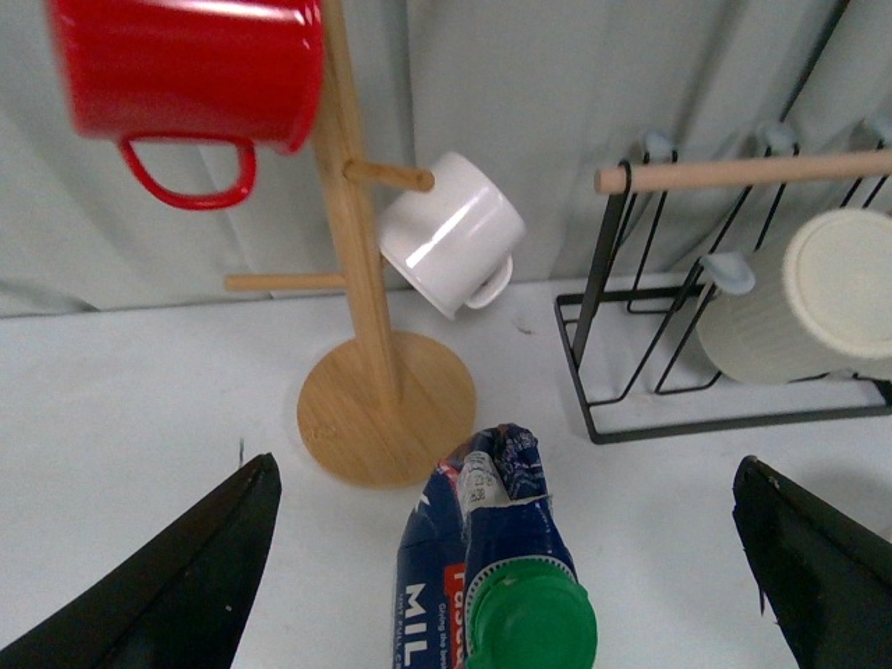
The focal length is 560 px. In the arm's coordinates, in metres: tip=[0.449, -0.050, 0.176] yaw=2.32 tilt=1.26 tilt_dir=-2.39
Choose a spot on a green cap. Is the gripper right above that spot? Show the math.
Green cap: pixel (530, 627)
Spot straight below the gripper: (479, 559)
Error right in the image ≈ 0.011 m
Error up in the image ≈ -0.016 m
Image right, in the arm's axes = (cos(yaw), sin(yaw)) = (cos(2.32), sin(2.32)) = (-0.681, 0.732)
Image up, in the arm's axes = (-sin(yaw), cos(yaw)) = (-0.732, -0.681)
Move = error right · image right + error up · image up = 0.011 · (-0.681, 0.732) + (-0.016) · (-0.732, -0.681) = (0.004, 0.019) m
New position = tip + move = (0.449, -0.050) + (0.004, 0.019) = (0.453, -0.031) m
Length of the move = √(0.004² + 0.019²) = 0.019 m
Lined up (within 0.02 m)? 0.019 < 0.02, so yes
